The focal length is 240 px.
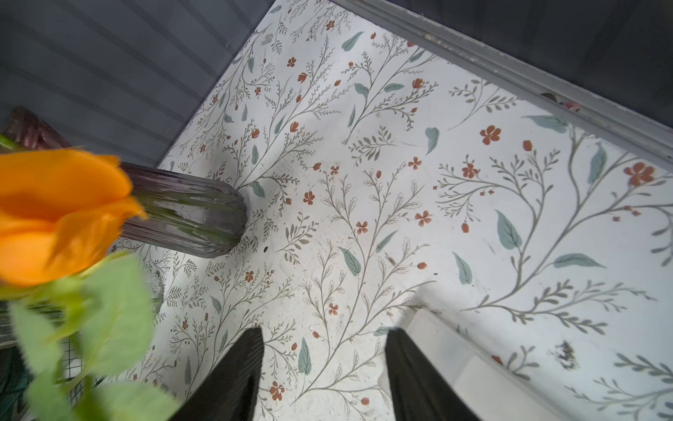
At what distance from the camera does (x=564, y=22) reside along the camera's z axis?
0.634 feet

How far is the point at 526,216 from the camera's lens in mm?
201

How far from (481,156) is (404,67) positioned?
0.139 meters

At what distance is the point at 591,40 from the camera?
18.7 centimetres

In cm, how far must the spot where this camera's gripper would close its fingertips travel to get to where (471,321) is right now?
16.6

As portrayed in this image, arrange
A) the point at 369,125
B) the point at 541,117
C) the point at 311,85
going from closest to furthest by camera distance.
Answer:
the point at 541,117, the point at 369,125, the point at 311,85

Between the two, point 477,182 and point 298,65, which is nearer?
point 477,182

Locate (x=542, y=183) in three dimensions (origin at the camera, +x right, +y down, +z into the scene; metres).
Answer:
(0.186, -0.018, 0.201)

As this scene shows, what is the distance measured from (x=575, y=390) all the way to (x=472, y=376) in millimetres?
68

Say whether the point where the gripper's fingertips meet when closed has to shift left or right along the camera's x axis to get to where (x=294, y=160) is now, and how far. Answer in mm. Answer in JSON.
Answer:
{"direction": "left", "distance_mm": 50}

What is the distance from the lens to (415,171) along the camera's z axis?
254 mm

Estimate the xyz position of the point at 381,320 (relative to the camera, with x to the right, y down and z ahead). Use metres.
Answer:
(0.056, 0.107, 0.236)

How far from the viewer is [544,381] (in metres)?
0.175

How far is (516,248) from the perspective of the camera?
200mm

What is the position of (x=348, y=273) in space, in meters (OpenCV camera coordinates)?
(0.025, 0.070, 0.263)

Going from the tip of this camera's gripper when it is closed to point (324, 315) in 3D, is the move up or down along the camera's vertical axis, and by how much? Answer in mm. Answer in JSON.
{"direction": "down", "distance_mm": 64}

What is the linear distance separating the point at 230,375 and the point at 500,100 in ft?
0.964

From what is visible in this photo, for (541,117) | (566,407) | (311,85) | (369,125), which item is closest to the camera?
(566,407)

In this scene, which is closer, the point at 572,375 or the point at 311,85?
the point at 572,375

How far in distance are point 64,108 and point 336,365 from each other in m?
0.559

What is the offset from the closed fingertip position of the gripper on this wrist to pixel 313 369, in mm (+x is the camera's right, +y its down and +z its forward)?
(-18, 115, 163)

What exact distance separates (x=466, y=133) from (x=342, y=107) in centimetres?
15.3

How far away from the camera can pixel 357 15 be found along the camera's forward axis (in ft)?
1.132

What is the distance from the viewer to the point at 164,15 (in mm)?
391

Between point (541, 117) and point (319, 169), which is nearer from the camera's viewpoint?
point (541, 117)

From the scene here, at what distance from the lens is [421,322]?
199 millimetres

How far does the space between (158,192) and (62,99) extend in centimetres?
31.2
